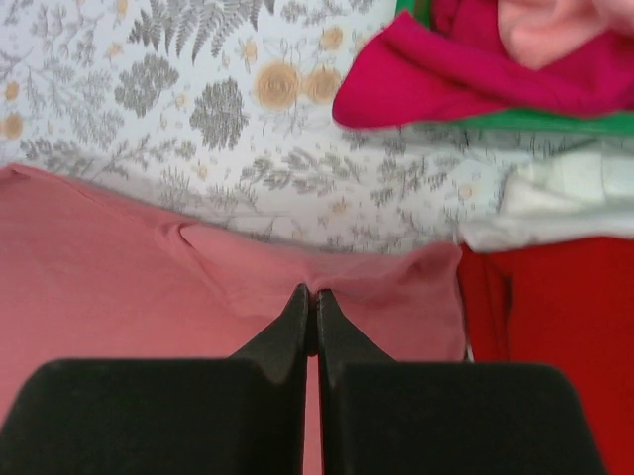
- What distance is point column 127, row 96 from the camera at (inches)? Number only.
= 14.8
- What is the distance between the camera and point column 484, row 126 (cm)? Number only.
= 22.5
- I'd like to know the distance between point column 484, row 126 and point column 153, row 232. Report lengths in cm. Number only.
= 28.6
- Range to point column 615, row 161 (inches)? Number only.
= 9.7
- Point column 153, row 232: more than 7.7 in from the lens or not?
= Yes.
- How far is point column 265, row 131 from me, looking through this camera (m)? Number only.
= 0.332
